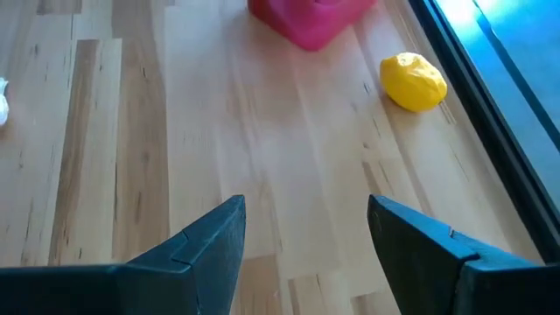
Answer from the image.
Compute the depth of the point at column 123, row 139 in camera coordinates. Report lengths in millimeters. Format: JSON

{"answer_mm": 257}

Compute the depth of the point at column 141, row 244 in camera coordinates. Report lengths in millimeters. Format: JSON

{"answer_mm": 223}

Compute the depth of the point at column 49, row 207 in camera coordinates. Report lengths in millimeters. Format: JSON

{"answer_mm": 226}

